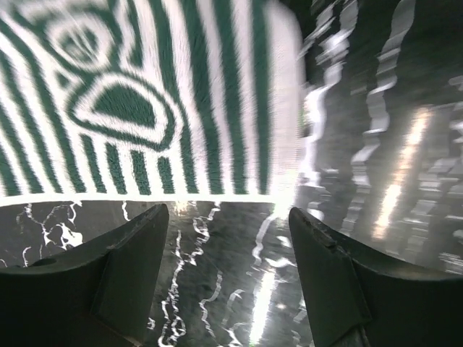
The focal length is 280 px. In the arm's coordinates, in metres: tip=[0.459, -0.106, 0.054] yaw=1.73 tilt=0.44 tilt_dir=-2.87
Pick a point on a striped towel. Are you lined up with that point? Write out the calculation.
Striped towel: pixel (147, 100)
Spot straight below the gripper: (233, 179)
Error right in the picture ~ -0.052 m
Error up in the picture ~ 0.050 m
Picture right, in the arm's axes = (cos(yaw), sin(yaw)) = (cos(1.73), sin(1.73)) = (-0.159, 0.987)
Picture up, in the arm's axes = (-sin(yaw), cos(yaw)) = (-0.987, -0.159)
Move = error right * picture right + error up * picture up = -0.052 * (-0.159, 0.987) + 0.050 * (-0.987, -0.159) = (-0.041, -0.059) m
Target = tip + move = (0.459, -0.106) + (-0.041, -0.059) = (0.418, -0.165) m
Length of the move = sqrt((-0.041)**2 + (-0.059)**2) = 0.072 m
Lined up (within 0.02 m)? 0.072 >= 0.02, so no
